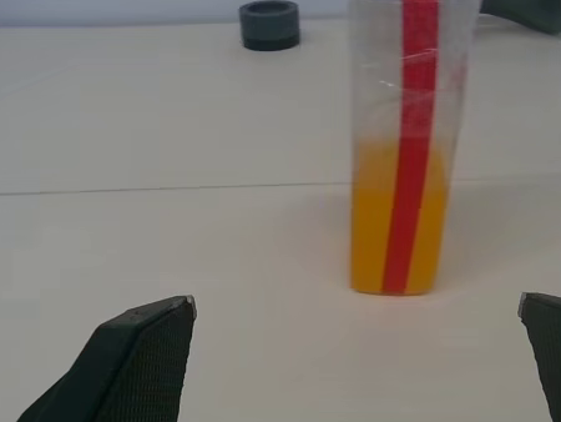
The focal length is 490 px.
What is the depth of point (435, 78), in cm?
17.0
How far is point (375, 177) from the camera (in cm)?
19.4
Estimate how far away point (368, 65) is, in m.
0.168
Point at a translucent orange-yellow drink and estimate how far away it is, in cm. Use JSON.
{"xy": [379, 226], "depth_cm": 20.7}
